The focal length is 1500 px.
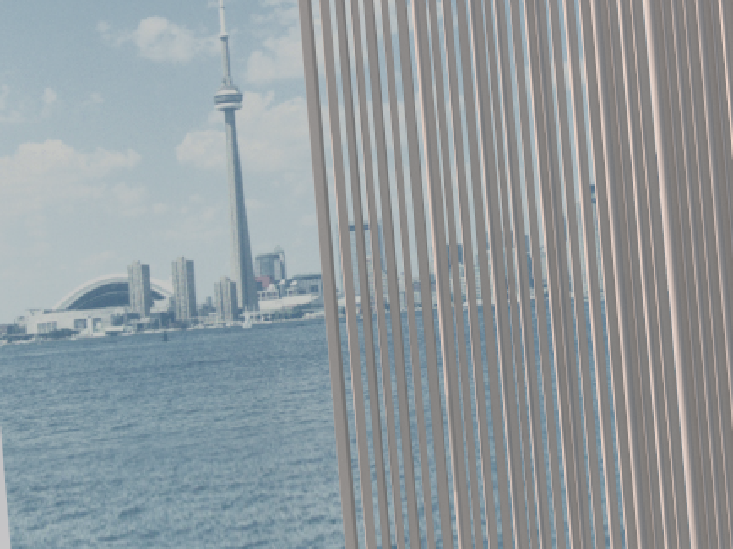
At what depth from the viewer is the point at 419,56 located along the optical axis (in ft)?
8.42

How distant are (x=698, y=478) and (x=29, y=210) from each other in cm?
3133

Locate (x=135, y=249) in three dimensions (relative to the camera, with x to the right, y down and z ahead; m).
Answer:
(-5.02, -0.55, 32.74)

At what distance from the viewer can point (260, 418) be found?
32.4m

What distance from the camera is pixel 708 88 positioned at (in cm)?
282

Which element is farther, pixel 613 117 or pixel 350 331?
pixel 613 117

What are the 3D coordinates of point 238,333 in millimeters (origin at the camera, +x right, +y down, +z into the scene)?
(-2766, 1285, 32513)

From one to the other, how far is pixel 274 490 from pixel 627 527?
3009cm

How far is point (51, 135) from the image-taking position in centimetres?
3296

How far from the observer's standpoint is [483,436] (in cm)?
254

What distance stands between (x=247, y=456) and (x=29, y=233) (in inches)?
269

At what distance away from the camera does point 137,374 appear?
107 ft

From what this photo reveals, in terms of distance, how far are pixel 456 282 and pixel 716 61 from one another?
2.35 feet

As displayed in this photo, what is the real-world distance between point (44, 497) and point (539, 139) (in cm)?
3144

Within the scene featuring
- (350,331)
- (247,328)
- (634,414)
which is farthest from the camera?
(247,328)

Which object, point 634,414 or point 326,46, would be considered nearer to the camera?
point 326,46

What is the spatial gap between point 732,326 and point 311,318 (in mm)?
29687

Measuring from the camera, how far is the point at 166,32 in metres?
32.8

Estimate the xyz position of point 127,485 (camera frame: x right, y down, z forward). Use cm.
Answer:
(-522, 461, 3264)

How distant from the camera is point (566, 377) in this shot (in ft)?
8.60

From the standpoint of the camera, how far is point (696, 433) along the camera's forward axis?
273cm

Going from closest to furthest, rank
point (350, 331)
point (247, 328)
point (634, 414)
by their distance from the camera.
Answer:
point (350, 331)
point (634, 414)
point (247, 328)

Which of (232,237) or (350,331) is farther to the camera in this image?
(232,237)
